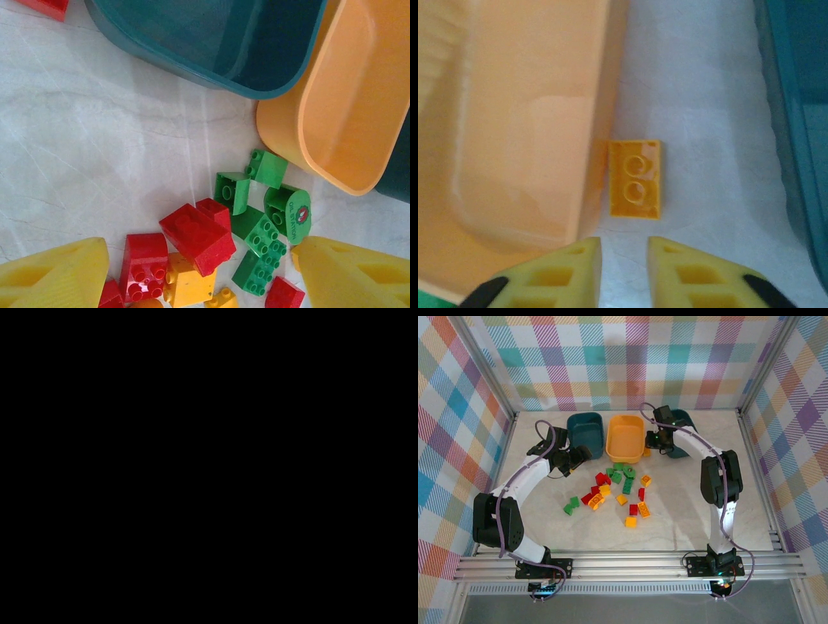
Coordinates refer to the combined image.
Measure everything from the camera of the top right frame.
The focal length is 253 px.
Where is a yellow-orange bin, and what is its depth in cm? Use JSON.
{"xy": [514, 128], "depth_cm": 20.2}
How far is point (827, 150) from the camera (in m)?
0.141
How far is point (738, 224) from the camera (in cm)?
15.5
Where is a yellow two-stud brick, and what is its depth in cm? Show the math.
Position in the image: (636, 178)
Opposite edges: (635, 141), (635, 217)
Apparent span = 217 - 141 = 76 px
Real span ≈ 5.0 cm
Depth = focal length · real span / apparent span = 253 · 5.0 / 76 = 16.6 cm
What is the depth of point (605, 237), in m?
0.183
